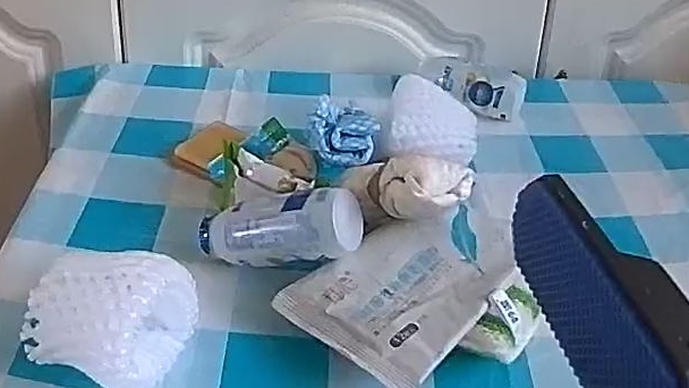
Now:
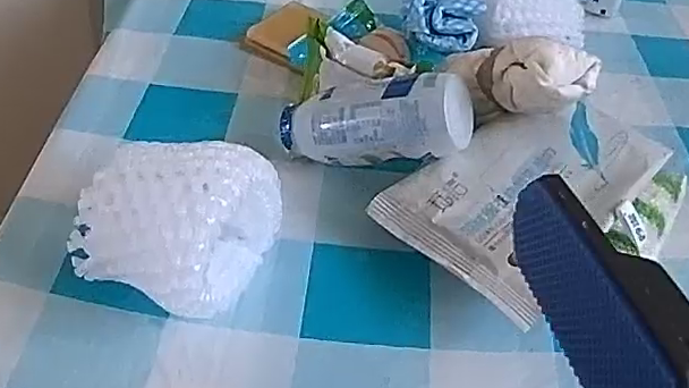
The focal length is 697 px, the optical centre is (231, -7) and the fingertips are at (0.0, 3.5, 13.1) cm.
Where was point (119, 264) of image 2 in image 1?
[63, 351]
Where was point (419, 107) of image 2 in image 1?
[312, 218]
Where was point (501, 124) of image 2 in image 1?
[389, 228]
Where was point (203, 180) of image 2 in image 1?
[127, 283]
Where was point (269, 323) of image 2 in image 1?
out of view
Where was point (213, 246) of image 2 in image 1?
[137, 335]
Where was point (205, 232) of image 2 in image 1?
[129, 324]
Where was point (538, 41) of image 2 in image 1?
[418, 157]
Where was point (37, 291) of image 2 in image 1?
out of view
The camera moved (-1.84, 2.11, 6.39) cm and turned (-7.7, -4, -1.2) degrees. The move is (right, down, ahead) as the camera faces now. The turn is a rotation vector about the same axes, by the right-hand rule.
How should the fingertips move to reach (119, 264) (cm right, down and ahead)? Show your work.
Same point in image 1: (63, 351)
Lens distortion: too large to triangulate
Depth ≈ 25.2 cm
Right of the camera ≈ -4.3 cm
Down from the camera ≈ 10.5 cm
From the fingertips = (right, down, depth) − fingertips = (-4.3, 10.5, 25.2) − (0.0, 3.5, 13.1) = (-4.3, 7.0, 12.1) cm
Is that point where the fingertips would close? no
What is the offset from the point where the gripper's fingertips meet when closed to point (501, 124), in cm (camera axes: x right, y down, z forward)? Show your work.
Same point in image 1: (389, 228)
Lens distortion: too large to triangulate
Depth ≈ 32.5 cm
Right of the camera ≈ 13.5 cm
Down from the camera ≈ 6.5 cm
From the fingertips = (right, down, depth) − fingertips = (13.5, 6.5, 32.5) − (0.0, 3.5, 13.1) = (13.5, 3.0, 19.4) cm
Is that point where the fingertips would close? no
